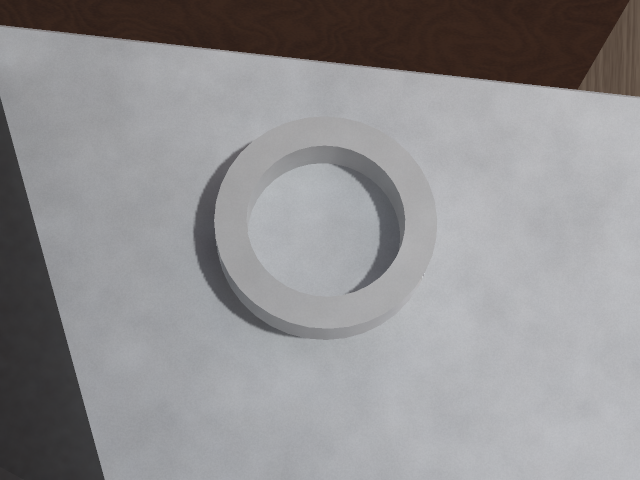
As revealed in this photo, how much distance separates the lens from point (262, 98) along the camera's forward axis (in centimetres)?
61.7

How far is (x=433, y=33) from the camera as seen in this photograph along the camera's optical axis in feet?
3.379

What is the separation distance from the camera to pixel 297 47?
1082 millimetres

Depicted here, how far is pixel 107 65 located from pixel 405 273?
7.52 inches

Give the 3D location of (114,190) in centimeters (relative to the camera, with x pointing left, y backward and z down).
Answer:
(10.3, -59.9, -2.5)

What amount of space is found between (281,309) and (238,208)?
2.12 inches

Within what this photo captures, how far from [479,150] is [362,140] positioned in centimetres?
6.6

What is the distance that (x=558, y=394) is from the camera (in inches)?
22.71

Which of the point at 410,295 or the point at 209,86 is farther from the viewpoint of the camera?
the point at 209,86

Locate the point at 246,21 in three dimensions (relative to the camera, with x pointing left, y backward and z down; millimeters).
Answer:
(64, -1045, -190)

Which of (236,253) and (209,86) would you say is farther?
(209,86)

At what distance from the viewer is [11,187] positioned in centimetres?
53.6

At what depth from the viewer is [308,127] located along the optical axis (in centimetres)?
58.7

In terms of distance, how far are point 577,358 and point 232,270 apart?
17.3 cm

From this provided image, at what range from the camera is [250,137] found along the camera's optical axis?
61.0 cm

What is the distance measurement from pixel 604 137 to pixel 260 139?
0.586 feet

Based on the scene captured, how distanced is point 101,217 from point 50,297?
0.177 feet

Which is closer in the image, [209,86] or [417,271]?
[417,271]

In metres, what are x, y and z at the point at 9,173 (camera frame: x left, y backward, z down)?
(0.141, -0.545, -0.030)

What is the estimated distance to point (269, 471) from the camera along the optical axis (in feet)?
1.840

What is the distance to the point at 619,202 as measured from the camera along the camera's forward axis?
1.993ft
